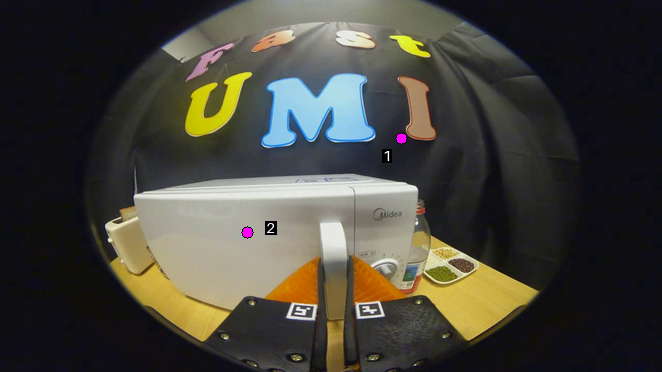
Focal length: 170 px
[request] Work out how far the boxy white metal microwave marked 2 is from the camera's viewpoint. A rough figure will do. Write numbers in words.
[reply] five inches
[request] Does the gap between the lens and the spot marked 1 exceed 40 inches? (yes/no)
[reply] no
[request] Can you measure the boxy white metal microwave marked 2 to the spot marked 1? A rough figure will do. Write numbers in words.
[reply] twenty inches
